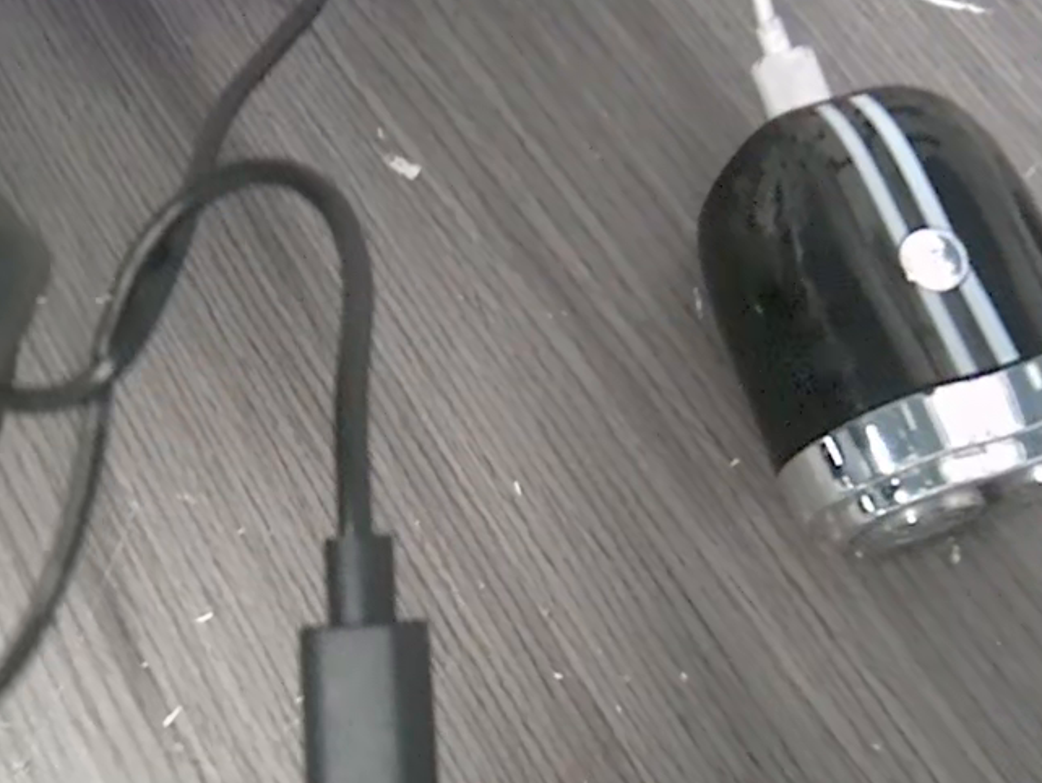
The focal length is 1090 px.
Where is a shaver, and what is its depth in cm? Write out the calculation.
Pixel: (911, 327)
Edge pixels: (817, 103), (984, 509)
Size in the image = sqrt((984 - 817)^2 + (509 - 103)^2) = 439 px
True size ≈ 6.6 cm
Depth = focal length * true size / size in the image = 1090 * 6.6 / 439 = 16.4 cm
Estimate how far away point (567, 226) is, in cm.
20.9
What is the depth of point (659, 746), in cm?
17.9
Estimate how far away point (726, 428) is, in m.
0.20
